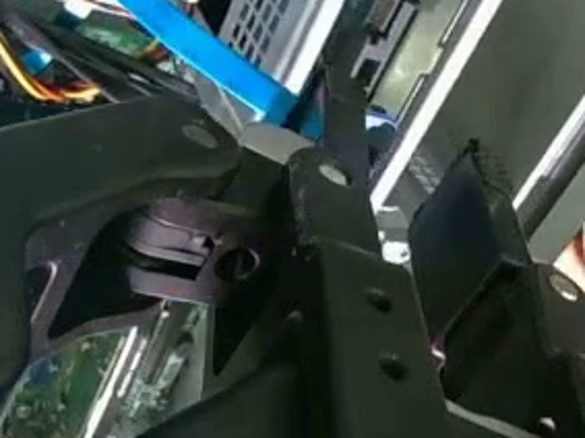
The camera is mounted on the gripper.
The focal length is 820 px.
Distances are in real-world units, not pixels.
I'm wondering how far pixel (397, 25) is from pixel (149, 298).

12.1 cm

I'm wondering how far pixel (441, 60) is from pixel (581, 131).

5.0 cm

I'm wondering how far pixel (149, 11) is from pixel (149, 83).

11.7 cm

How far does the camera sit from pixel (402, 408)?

7.6 cm

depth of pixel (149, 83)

27.9 cm

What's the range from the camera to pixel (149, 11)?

16.3 cm

